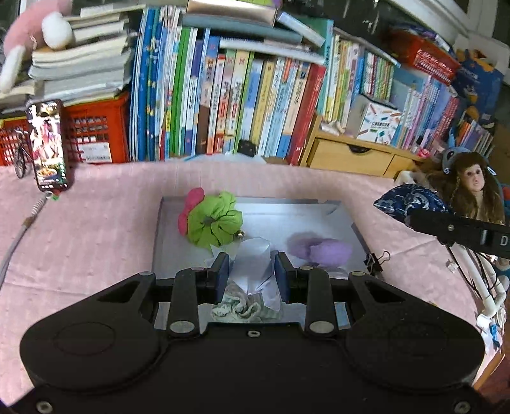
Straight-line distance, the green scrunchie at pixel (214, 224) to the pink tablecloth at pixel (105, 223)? Straight-line distance, the green scrunchie to the pink tablecloth: 16.7 cm.
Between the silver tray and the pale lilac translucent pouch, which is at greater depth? Comparing the pale lilac translucent pouch and the silver tray, the more distant object is the silver tray.
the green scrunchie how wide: In reality, the green scrunchie is 7.2 cm wide.
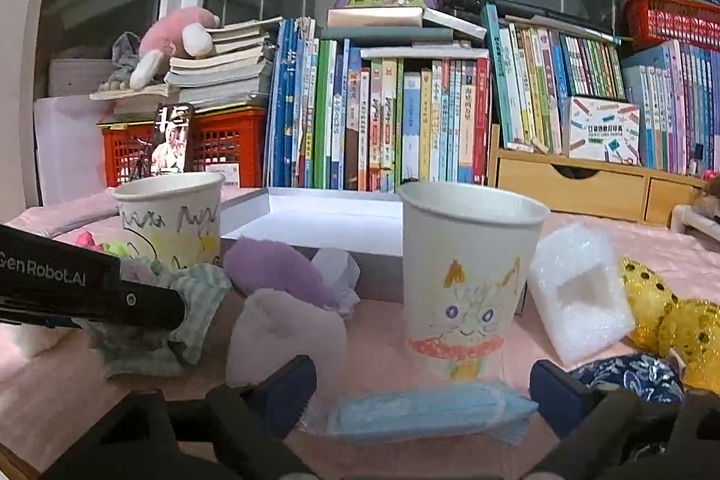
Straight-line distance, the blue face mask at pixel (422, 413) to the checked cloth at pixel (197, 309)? Straight-line distance, the blue face mask to the checked cloth at pixel (197, 309): 11.4 cm.
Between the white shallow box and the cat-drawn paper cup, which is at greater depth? Comparing the cat-drawn paper cup and the white shallow box, the more distant object is the white shallow box.
